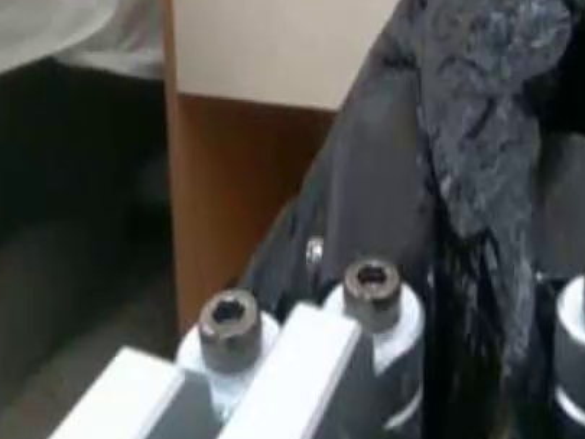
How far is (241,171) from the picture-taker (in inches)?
30.94

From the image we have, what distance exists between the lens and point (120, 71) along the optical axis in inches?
27.52

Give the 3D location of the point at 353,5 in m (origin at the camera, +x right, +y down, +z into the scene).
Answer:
(0.052, -0.136, 0.586)

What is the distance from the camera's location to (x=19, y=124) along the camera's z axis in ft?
2.13

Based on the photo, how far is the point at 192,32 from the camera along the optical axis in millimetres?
669

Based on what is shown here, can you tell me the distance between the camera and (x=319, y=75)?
618 mm

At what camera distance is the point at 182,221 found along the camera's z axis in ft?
2.38

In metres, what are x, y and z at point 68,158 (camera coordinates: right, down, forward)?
(-0.212, -0.047, 0.717)

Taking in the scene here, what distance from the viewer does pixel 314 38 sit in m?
0.61

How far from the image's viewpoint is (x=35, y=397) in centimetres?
81.1

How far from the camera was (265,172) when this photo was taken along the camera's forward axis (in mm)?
822
